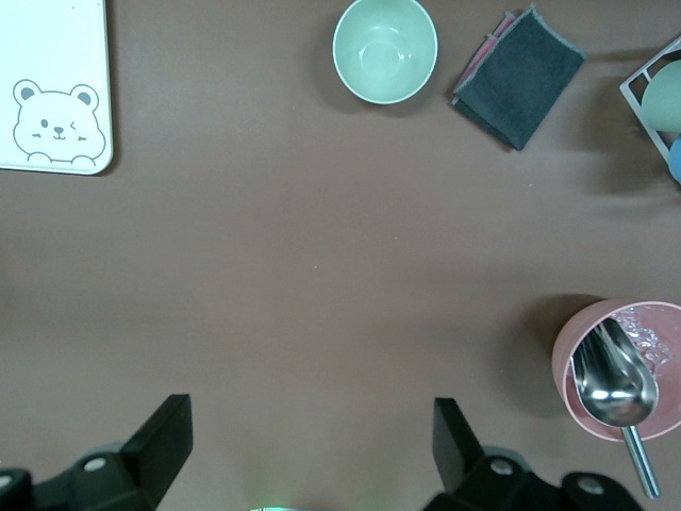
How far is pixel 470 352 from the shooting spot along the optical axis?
0.61m

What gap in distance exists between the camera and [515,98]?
51.3 centimetres

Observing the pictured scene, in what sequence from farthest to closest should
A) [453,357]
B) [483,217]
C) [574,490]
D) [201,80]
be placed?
[453,357] > [483,217] > [201,80] > [574,490]

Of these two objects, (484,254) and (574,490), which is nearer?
(574,490)

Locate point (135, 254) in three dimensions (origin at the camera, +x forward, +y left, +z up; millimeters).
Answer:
(566, 287, 3)

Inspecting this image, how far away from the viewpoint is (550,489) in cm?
10.3

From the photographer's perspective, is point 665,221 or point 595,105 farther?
point 665,221

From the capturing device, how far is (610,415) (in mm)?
537

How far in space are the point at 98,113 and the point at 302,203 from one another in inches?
11.12

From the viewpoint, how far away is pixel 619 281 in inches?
23.10

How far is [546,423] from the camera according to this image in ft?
2.08

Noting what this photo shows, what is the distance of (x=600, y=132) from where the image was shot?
541 mm

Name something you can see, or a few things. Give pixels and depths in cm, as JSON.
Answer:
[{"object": "pink bowl", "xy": [570, 358], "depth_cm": 50.9}, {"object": "metal scoop", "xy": [613, 383], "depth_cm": 53.8}]

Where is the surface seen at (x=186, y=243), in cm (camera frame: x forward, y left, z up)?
(56.4, 21.5, 1.9)

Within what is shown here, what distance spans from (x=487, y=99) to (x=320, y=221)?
26.3 centimetres

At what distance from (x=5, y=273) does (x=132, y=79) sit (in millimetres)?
324

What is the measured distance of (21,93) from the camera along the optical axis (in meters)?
0.51

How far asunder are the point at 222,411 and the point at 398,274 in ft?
1.10
